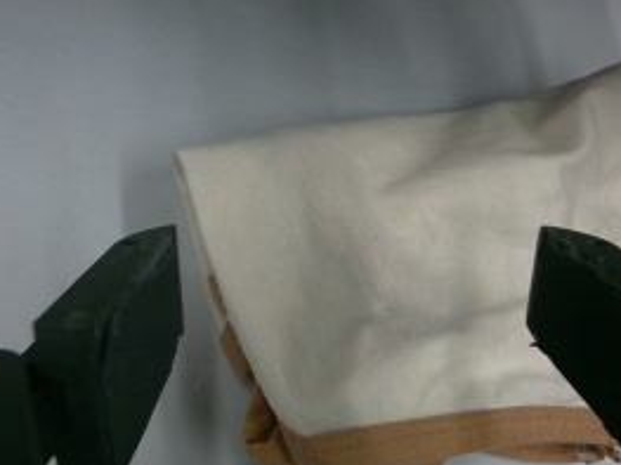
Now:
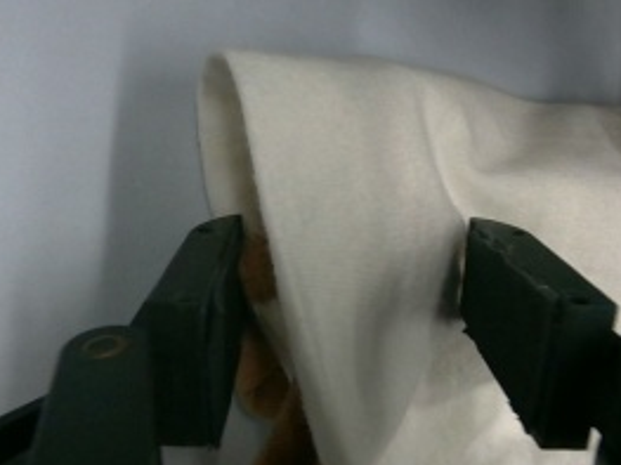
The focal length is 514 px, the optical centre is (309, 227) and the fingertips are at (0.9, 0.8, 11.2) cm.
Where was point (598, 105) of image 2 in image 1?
[506, 99]
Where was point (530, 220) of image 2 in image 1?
[447, 204]
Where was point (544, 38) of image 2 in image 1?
[443, 57]
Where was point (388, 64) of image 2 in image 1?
[294, 131]
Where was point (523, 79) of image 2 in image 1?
[430, 93]
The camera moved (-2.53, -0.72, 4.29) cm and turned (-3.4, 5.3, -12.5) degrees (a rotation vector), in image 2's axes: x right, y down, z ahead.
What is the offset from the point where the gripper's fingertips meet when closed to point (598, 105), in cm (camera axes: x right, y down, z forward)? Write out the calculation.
In image 1: (506, 99)
Lens distortion: small
With the camera's turn undone = (506, 99) rotated by (3.4, -5.3, 12.5) degrees = (481, 111)
Shift in x = 481 - 598 = -117 px
Pixels from centre = 481 - 309 = 172 px
Depth = (focal length · move right - pixels from centre · move ahead) / shift = (514 · (-2.53) - 172 · 4.29) / (-117) = (-1300.42 - 737.88) / (-117) = -2038.3 / (-117) = 17.4 cm
Right of the camera = (x - centre x) · depth / focal length = (598 - 309) · 17.4 / 514 = 9.8 cm
Down from the camera = (y - centre y) · depth / focal length = (105 - 227) · 17.4 / 514 = -4.1 cm
Offset = (right, down, depth) - fingertips = (9.8, -4.1, 17.4) - (0.9, 0.8, 11.2) = (8.9, -4.9, 6.2) cm
Between the fingers? no
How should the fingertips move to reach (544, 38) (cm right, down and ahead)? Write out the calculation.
In image 1: (443, 57)
Lens distortion: small
With the camera's turn undone = (443, 57) rotated by (3.4, -5.3, 12.5) degrees = (432, 55)
Shift in x = 432 - 544 = -112 px
Pixels from centre = 432 - 309 = 123 px
Depth = (focal length · move right - pixels from centre · move ahead) / shift = (514 · (-2.53) - 123 · 4.29) / (-112) = (-1300.42 - 527.67) / (-112) = -1828.09 / (-112) = 16.3 cm
Right of the camera = (x - centre x) · depth / focal length = (544 - 309) · 16.3 / 514 = 7.5 cm
Down from the camera = (y - centre y) · depth / focal length = (38 - 227) · 16.3 / 514 = -6.0 cm
Offset = (right, down, depth) - fingertips = (7.5, -6.0, 16.3) - (0.9, 0.8, 11.2) = (6.6, -6.8, 5.1) cm
Between the fingers? no
